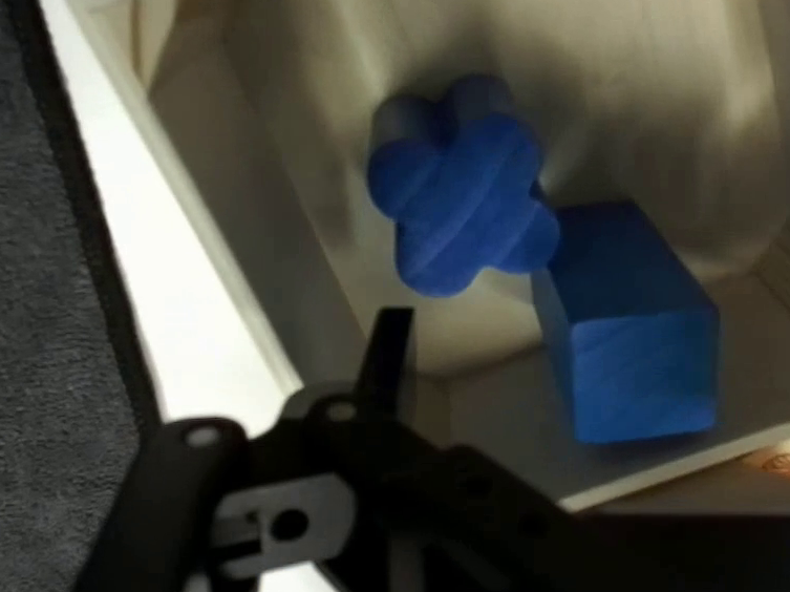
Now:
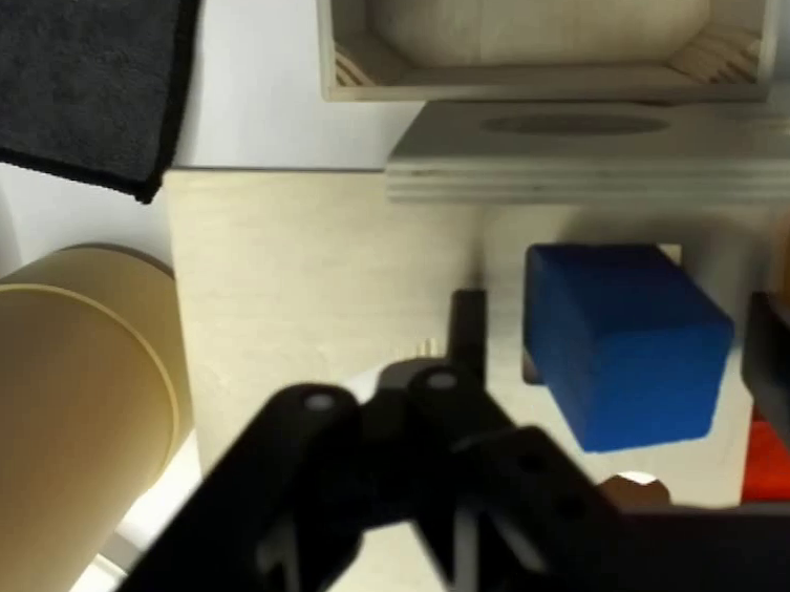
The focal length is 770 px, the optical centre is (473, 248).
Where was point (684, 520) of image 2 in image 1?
on the gripper
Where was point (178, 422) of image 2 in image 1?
out of view
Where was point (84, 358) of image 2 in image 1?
out of view
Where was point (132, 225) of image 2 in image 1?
out of view
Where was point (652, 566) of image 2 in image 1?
on the gripper
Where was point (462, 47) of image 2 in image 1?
[492, 337]
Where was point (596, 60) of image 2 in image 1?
hidden
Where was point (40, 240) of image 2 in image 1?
out of view
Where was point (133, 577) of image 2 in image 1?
on the gripper
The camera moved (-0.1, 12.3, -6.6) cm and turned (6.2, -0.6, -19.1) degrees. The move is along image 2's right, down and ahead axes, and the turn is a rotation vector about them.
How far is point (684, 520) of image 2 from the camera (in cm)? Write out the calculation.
Same point in image 1: it moves with the camera, so can't triangulate
Estimated depth ≈ 9.5 cm
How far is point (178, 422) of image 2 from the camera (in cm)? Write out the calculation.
Same point in image 1: out of view, so can't triangulate
Estimated depth ≈ 28.7 cm
